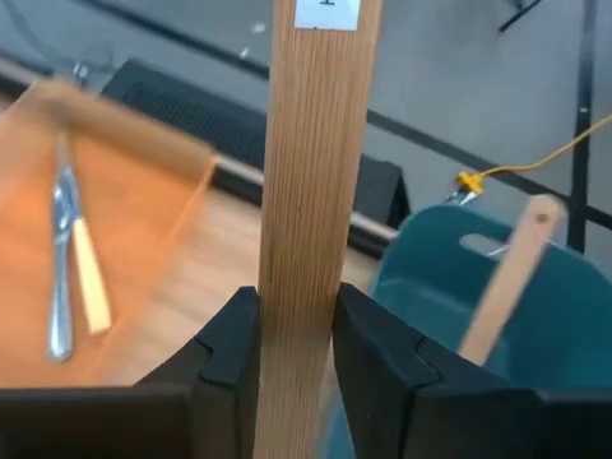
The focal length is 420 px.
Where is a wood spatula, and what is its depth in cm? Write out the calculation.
Pixel: (318, 152)
Edge pixels: (261, 226), (348, 231)
Apparent size = √((348 − 261)² + (231 − 226)²) = 87 px
True size ≈ 1.9 cm
Depth = focal length × true size ÷ apparent size = 420 × 1.9 ÷ 87 = 9.2 cm
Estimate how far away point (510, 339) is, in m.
0.392
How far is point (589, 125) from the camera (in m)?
1.818
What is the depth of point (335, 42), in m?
0.078
